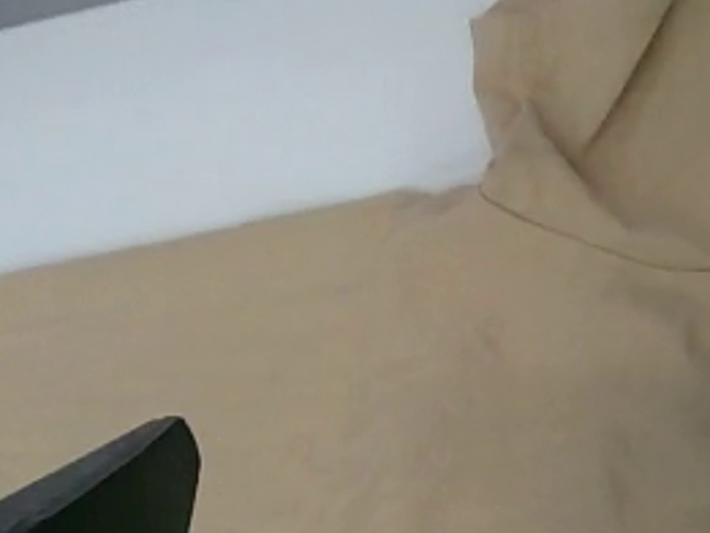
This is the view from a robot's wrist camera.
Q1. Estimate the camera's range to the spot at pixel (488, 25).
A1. ~42.1 centimetres.

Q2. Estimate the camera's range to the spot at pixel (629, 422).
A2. ~35.0 centimetres.

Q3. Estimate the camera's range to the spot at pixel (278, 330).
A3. ~43.6 centimetres.

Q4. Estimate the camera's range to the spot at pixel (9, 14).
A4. ~59.8 centimetres.

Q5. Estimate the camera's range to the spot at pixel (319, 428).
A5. ~41.4 centimetres.

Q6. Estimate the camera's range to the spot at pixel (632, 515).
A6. ~34.1 centimetres.

